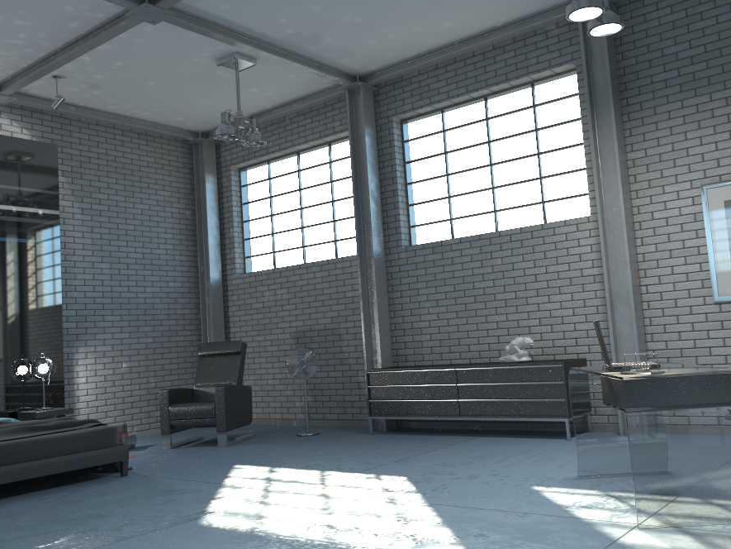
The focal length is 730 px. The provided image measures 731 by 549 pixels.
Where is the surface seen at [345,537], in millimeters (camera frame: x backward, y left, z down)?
(-3713, 100, 1330)

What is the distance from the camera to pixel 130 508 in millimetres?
4848

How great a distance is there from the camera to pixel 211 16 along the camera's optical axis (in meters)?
6.65

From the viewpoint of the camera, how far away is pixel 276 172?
9826 millimetres

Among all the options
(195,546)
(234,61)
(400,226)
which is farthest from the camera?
(400,226)

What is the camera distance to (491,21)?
23.4ft

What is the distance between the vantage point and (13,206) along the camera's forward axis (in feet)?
26.5

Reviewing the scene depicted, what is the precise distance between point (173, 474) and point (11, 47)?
14.2 ft

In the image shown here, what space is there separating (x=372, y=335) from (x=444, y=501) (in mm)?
3904

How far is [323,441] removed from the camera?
24.4 ft

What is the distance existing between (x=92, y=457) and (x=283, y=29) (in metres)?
4.21

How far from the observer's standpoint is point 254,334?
971cm

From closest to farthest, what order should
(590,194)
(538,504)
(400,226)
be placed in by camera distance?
(538,504) → (590,194) → (400,226)

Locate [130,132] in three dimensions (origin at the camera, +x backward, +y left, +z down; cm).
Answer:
(-950, 304, -183)

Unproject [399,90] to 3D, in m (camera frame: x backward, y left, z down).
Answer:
(-8.32, -0.39, -2.09)

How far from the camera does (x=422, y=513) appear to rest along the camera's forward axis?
4.12m

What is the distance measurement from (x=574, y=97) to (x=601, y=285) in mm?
1898

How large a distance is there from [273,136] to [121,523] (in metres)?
6.14

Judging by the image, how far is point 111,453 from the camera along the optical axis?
606 cm

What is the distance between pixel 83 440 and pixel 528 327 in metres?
4.17

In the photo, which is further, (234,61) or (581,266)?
(234,61)

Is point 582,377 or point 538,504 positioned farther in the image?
point 582,377

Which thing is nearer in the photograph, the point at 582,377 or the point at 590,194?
the point at 582,377
